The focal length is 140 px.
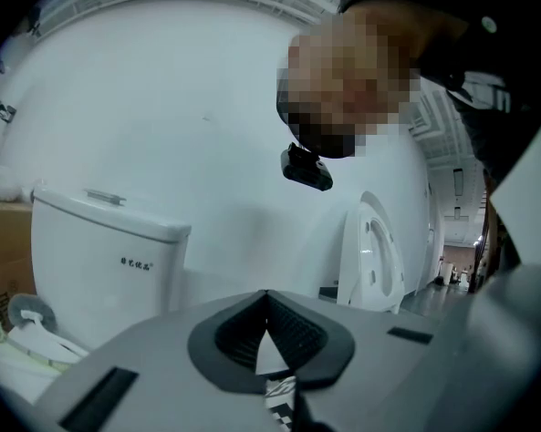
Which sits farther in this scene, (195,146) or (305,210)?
(305,210)

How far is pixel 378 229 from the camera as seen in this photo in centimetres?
51.7

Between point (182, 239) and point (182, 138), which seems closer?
point (182, 239)

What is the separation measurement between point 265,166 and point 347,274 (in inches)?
16.59

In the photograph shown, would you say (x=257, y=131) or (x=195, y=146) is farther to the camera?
(x=257, y=131)

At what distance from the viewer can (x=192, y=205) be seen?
34.2 cm

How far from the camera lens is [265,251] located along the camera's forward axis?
42.0cm

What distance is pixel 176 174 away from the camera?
325 millimetres

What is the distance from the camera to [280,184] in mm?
447

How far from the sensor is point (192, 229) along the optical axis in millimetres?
340

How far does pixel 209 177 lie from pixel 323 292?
0.583 metres

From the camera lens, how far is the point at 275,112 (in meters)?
0.450

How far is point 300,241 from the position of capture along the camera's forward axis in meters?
0.472

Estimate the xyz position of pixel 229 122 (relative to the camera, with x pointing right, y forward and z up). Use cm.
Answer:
(-12.7, 38.4, 30.2)

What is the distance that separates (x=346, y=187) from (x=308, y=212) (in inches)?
9.94

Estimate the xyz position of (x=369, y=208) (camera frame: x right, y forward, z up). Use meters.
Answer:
(0.445, 0.547, 0.038)

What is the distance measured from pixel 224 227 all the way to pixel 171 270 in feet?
0.736

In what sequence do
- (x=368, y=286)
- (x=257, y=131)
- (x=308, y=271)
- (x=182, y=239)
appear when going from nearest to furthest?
(x=182, y=239)
(x=368, y=286)
(x=257, y=131)
(x=308, y=271)

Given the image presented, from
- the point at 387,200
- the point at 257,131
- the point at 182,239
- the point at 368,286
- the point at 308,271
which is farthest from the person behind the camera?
the point at 387,200

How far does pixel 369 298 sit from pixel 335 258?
0.237 m

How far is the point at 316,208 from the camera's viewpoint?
502mm

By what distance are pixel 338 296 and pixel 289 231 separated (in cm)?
26.1

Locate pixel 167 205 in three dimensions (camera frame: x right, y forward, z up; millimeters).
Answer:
(-276, 314, 31)
